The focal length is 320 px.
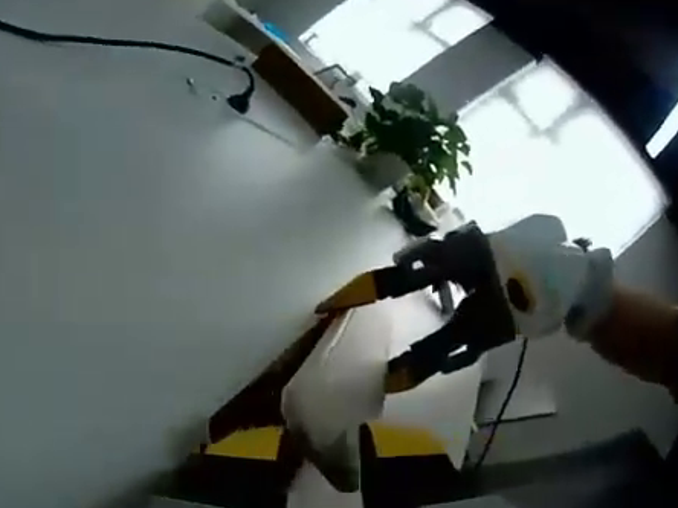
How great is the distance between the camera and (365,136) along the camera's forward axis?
900mm

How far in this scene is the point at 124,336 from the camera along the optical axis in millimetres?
129

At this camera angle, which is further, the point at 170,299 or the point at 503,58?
the point at 503,58

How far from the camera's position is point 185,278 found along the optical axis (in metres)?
0.187

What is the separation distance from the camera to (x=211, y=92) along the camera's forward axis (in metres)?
0.412

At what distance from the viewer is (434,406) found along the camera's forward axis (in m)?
0.366

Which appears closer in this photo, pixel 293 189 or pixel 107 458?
pixel 107 458

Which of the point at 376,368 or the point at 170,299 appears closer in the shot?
the point at 170,299

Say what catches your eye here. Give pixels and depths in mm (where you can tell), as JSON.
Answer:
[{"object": "black cable", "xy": [87, 41]}, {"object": "white worktop", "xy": [58, 243]}, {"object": "brown wooden case", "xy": [258, 392]}, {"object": "potted plant", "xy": [416, 139], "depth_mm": 914}]

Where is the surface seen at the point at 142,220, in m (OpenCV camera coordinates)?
(-0.127, -0.024, 0.182)

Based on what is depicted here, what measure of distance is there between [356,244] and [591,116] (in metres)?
2.914

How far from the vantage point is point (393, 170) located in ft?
3.224

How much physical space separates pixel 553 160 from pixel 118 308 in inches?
112.52

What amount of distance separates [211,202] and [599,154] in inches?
116.38

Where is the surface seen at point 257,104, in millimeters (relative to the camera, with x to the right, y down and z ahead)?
(-154, -288, 559)

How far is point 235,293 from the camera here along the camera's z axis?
0.218 meters

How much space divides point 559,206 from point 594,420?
183.9cm

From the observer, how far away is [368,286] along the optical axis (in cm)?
22.3
